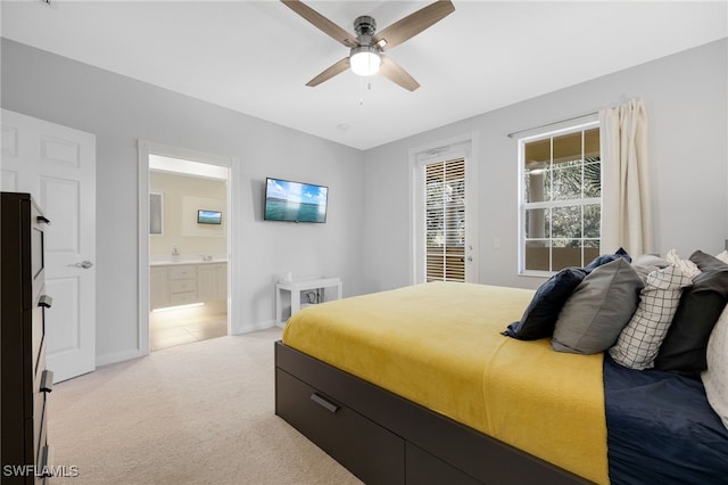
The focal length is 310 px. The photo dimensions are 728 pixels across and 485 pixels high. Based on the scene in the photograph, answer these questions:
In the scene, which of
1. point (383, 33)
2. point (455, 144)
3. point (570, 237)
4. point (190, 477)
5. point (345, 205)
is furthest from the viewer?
point (345, 205)

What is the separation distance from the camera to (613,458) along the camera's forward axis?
826 millimetres

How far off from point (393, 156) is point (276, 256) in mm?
2386

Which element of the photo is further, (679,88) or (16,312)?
(679,88)

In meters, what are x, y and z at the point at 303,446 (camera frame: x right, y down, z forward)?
(-0.34, 1.14, 1.70)

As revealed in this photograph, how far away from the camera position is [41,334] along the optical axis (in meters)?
1.26

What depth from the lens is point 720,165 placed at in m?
2.43

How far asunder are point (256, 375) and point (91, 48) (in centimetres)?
305

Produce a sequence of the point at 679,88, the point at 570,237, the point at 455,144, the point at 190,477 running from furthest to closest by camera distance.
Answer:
the point at 455,144
the point at 570,237
the point at 679,88
the point at 190,477

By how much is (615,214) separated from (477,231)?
1.40 metres

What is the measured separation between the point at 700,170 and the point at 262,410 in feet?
12.7

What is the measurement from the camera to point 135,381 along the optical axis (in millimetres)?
2490

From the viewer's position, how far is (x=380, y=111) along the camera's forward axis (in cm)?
372

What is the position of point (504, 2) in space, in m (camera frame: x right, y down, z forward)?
(0.94, -1.60, 2.04)

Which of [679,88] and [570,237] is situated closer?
[679,88]

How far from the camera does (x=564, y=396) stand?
93 centimetres

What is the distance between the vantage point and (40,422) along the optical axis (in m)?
1.12

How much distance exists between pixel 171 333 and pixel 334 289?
2233 millimetres

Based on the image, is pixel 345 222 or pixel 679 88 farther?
pixel 345 222

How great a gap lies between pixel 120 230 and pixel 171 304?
7.77 ft

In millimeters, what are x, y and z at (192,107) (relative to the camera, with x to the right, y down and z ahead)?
(-1908, -1502, 3410)

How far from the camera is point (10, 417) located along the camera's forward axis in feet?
2.82

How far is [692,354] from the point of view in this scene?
1003 millimetres
